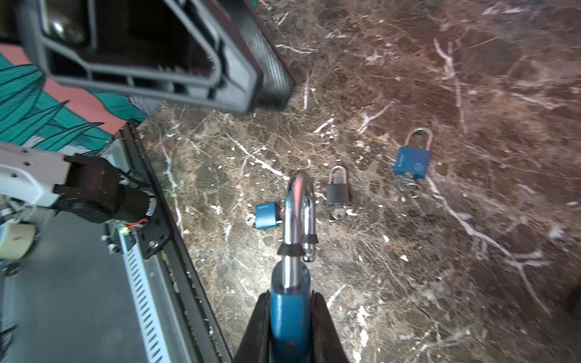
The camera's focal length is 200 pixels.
1. So how far away from us is the table located at (x=440, y=251) in this picture?
(A) 23.8 centimetres (B) 48.7 centimetres (C) 99.8 centimetres (D) 204.4 centimetres
(A)
2. the depth at the padlock located at (x=287, y=317)?
(A) 3.1 centimetres (B) 9.9 centimetres (C) 6.7 centimetres (D) 4.6 centimetres
(C)
3. What's the depth of the spot at (x=241, y=280) in this frame?
(A) 20.4 centimetres (B) 8.7 centimetres (C) 31.2 centimetres (D) 13.3 centimetres
(C)
4. What is the true 3D distance from the padlock located at (x=287, y=317) to the table located at (x=440, y=251)?
(A) 24.9 centimetres (B) 46.7 centimetres
(A)
